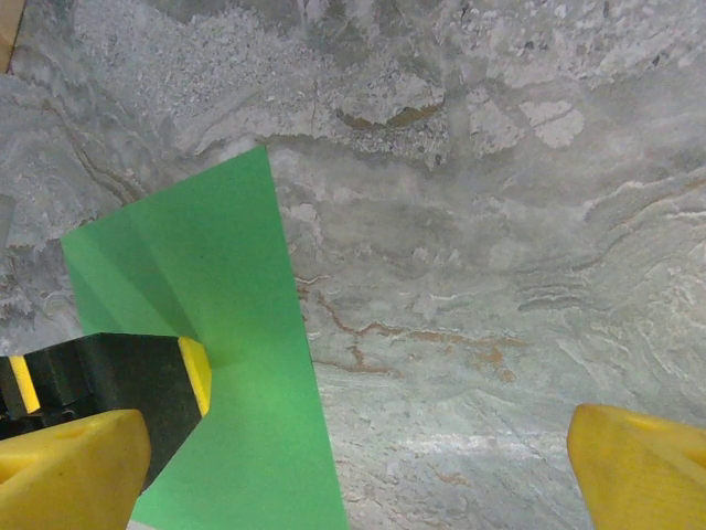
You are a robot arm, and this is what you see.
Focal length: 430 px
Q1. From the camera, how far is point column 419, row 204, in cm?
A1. 14.1 cm

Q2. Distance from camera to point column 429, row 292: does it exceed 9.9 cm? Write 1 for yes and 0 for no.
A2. 1

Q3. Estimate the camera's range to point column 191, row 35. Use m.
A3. 0.188 m

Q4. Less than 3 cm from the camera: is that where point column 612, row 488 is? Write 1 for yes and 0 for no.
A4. 0

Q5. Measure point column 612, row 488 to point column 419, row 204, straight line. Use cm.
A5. 9.1 cm

